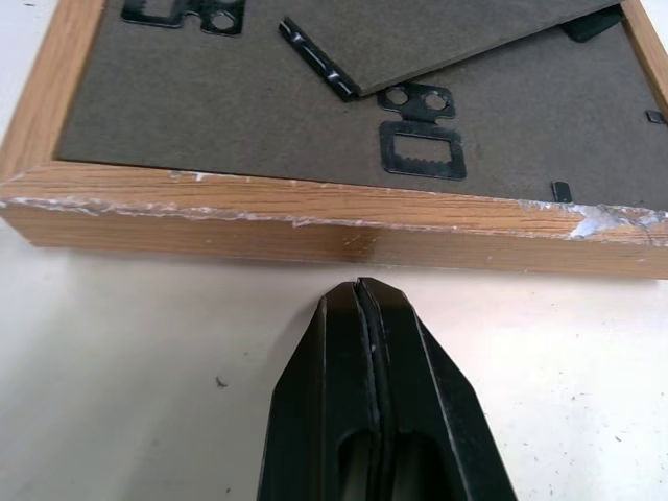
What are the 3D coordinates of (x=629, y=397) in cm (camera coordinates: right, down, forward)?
(8.3, 4.0, 11.2)

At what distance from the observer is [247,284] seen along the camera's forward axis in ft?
0.324

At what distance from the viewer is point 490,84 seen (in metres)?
0.122

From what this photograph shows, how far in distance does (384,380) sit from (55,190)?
0.229 ft

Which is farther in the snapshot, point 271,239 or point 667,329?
point 667,329

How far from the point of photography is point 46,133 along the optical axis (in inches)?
3.32

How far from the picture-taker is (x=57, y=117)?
87 millimetres

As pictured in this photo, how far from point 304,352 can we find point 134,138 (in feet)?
0.191

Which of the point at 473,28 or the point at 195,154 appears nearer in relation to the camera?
the point at 195,154

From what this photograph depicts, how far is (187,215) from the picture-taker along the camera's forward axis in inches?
3.17

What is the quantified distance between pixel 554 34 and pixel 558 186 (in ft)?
0.217

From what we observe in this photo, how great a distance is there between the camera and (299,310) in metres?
0.097

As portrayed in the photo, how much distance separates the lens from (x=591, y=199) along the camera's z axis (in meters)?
0.107

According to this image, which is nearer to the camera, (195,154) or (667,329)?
(195,154)

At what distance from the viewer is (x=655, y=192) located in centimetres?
11.1

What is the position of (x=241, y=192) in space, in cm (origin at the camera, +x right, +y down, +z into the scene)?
(-1.8, -1.2, 8.4)

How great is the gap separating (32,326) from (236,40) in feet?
0.282

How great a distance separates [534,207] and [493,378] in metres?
0.046

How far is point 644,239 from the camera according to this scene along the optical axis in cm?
9.8

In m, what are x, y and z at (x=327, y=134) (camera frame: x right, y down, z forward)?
(0.000, -0.028, 0.099)

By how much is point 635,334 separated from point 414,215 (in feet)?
0.279
